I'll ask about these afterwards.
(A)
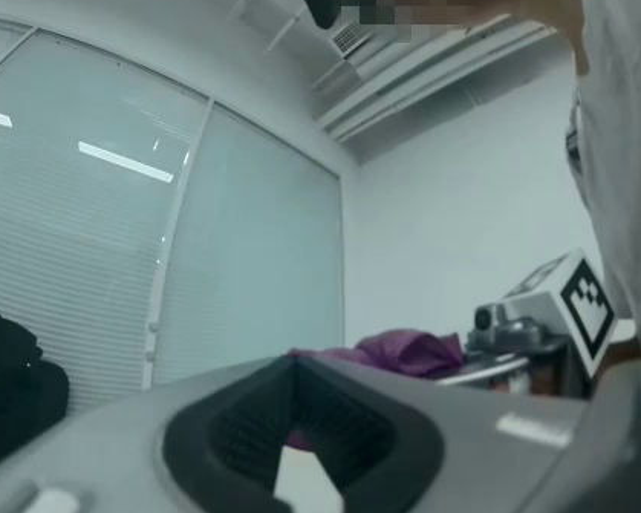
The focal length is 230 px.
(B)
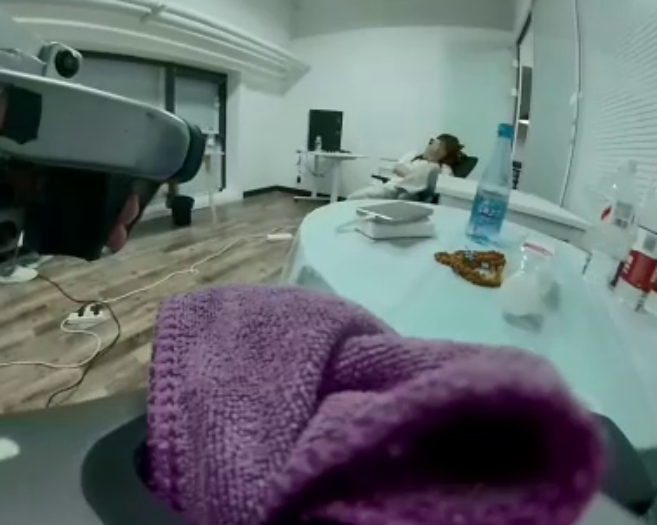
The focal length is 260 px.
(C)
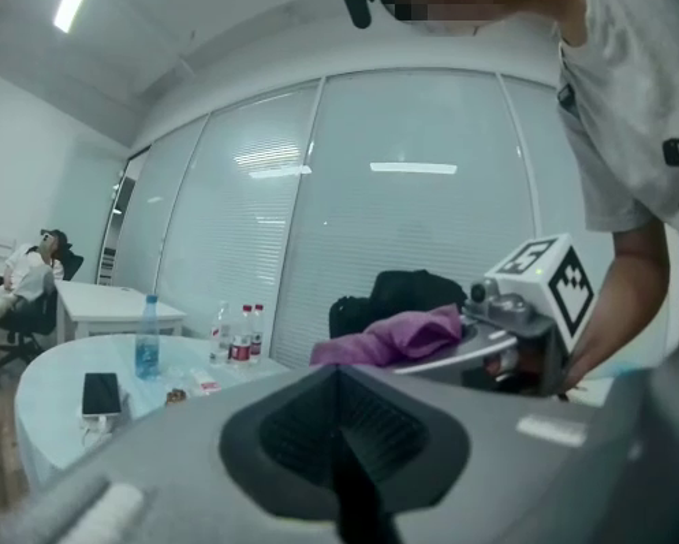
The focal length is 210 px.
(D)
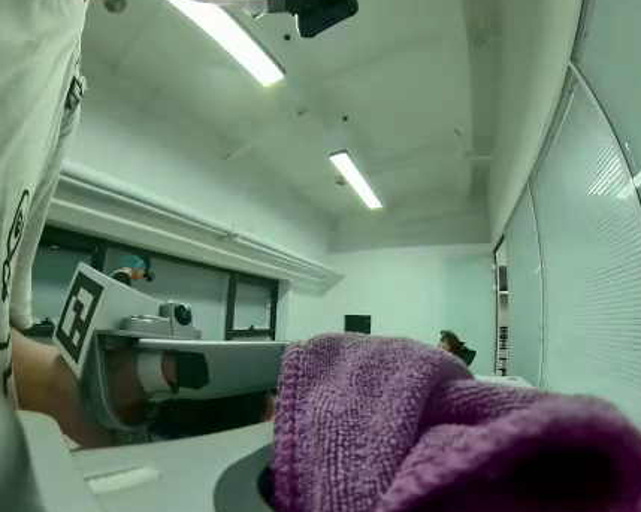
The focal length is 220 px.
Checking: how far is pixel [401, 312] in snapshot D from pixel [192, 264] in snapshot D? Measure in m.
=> 3.3
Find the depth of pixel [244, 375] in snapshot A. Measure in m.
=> 0.1
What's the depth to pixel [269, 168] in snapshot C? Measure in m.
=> 1.1
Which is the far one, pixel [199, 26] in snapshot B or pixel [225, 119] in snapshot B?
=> pixel [225, 119] in snapshot B
